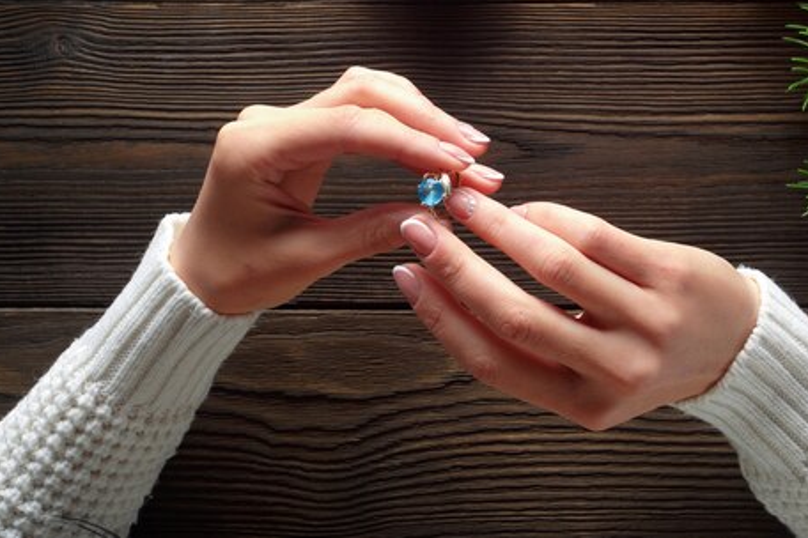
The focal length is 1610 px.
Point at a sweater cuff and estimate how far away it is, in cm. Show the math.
Position in the image: (782, 386)
Edges: (764, 464), (798, 307)
Size in pixels = √((798 − 764)² + (464 − 307)²) = 161 px
True size ≈ 7.0 cm
Depth = focal length × true size ÷ size in pixels = 1610 × 7.0 ÷ 161 = 70.0 cm
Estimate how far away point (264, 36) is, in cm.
79.0
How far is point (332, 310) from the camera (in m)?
0.781
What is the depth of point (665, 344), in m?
0.650
